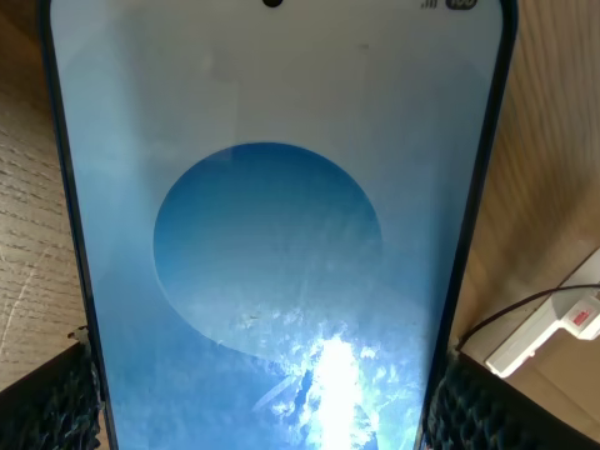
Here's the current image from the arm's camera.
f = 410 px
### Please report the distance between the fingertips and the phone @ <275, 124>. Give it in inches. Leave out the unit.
2.2

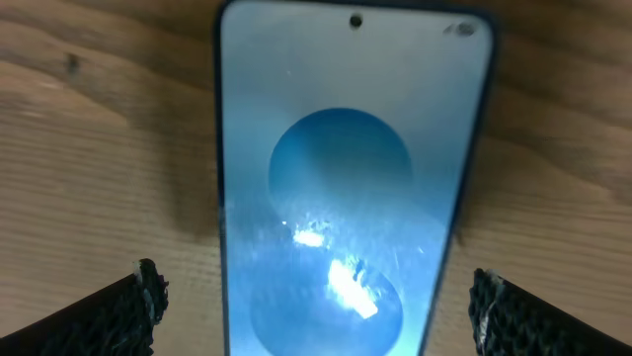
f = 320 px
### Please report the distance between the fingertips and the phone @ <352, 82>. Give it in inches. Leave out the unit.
2.5

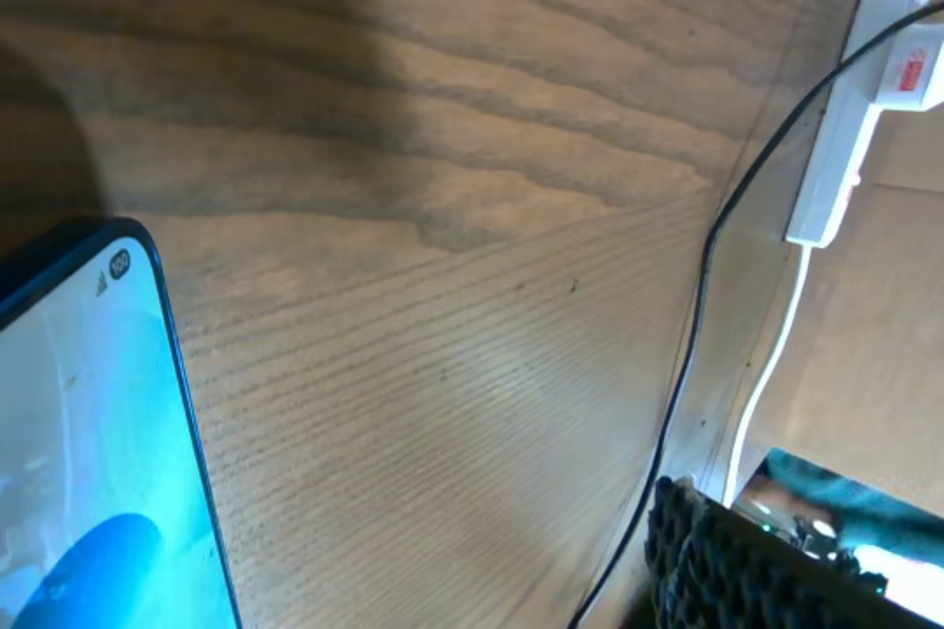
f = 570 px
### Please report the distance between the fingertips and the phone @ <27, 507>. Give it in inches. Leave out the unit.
2.1

